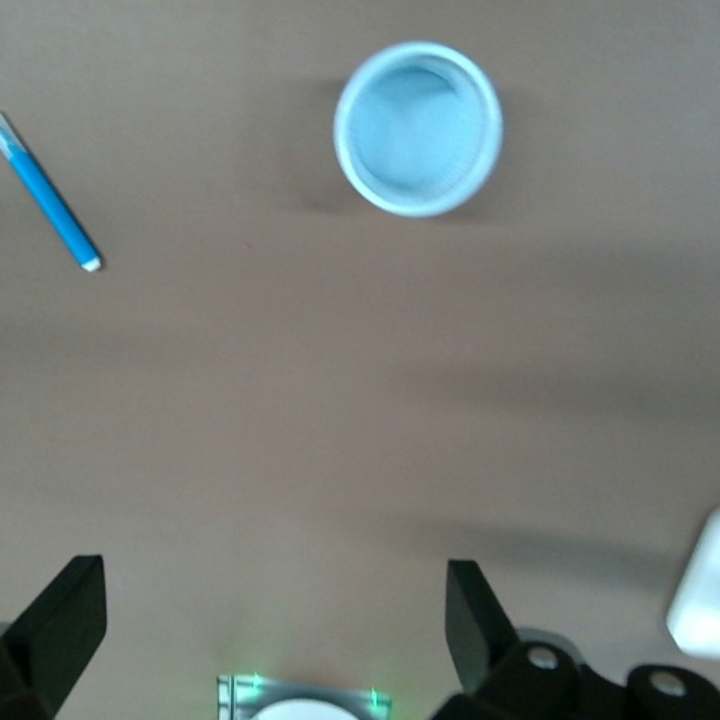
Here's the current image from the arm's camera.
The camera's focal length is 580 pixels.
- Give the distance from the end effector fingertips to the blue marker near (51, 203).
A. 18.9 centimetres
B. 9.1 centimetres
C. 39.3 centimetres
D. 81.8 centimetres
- C. 39.3 centimetres
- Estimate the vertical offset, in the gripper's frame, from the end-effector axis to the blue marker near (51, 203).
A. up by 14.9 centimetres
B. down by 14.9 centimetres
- A. up by 14.9 centimetres
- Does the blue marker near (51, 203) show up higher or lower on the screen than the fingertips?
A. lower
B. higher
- B. higher
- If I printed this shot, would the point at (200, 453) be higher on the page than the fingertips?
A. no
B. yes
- B. yes
